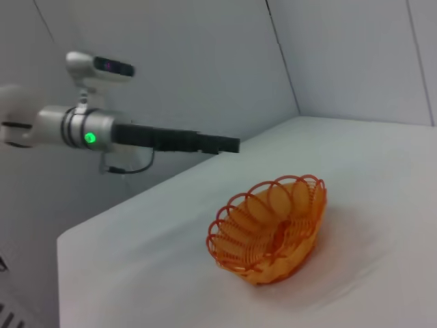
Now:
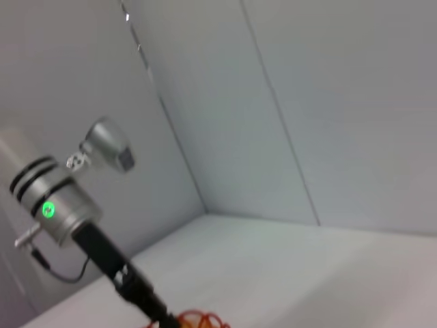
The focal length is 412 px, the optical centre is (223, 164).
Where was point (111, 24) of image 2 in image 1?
out of view
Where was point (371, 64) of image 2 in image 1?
out of view
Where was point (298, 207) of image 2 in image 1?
[410, 107]
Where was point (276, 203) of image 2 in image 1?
[383, 104]
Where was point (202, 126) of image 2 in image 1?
[308, 18]
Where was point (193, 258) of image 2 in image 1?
[288, 155]
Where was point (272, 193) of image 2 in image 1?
[380, 92]
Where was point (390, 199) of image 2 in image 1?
out of view
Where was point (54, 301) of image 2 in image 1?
[154, 184]
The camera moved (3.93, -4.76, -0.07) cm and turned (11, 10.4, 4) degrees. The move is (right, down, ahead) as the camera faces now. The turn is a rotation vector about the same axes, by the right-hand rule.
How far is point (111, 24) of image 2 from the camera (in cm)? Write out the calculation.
Same point in image 1: out of view, so can't triangulate
Depth by eye ≈ 88.2 cm
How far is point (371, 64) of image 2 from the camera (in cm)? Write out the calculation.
Same point in image 1: out of view, so can't triangulate
Depth by eye ≈ 46.9 cm
